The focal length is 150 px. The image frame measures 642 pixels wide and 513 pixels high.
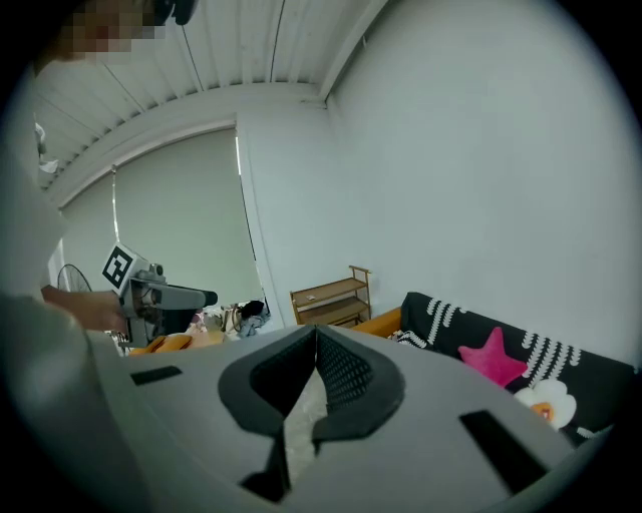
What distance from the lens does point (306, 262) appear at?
1.456m

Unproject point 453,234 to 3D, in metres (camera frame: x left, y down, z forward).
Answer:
(-0.733, -0.101, 0.672)

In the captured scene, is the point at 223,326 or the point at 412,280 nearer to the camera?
the point at 412,280

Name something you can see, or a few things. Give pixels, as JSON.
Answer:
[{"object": "blanket", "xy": [473, 330]}]

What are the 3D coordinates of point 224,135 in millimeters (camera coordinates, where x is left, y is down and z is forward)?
(1036, -1270, 1222)

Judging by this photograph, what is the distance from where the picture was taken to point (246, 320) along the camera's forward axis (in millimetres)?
1356

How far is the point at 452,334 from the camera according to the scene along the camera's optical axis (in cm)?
64.2

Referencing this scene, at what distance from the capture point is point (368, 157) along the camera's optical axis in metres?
1.154

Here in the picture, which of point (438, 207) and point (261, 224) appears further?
point (261, 224)

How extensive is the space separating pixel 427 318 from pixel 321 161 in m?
1.649

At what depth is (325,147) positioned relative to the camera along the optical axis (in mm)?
1428

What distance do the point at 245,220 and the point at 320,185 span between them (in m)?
0.822

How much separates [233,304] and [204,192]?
117.2cm

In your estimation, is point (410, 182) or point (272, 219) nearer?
point (410, 182)

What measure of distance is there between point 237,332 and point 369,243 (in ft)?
5.013

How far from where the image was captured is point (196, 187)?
3.962 ft

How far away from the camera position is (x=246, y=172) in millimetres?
1249

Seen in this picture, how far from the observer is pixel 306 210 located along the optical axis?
56.03 inches
